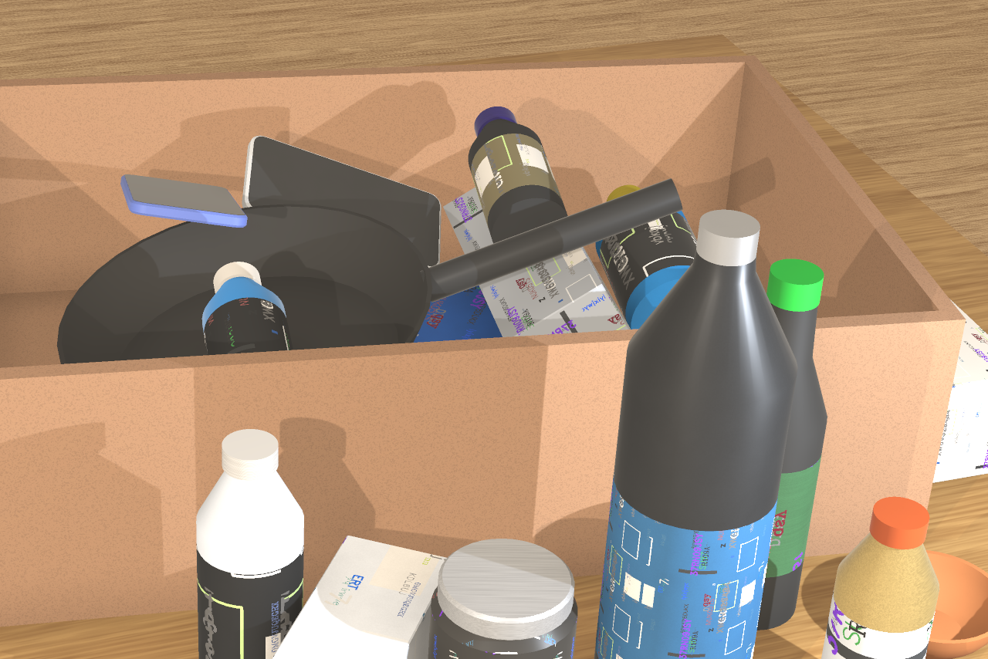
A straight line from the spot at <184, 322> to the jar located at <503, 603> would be 0.38m long.
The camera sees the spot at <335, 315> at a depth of 1.36m.
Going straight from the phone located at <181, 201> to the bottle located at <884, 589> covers 0.53m.
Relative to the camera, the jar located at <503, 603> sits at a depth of 1.08m.
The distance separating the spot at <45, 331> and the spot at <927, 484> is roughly 0.63m.
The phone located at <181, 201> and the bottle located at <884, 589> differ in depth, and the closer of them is the bottle.
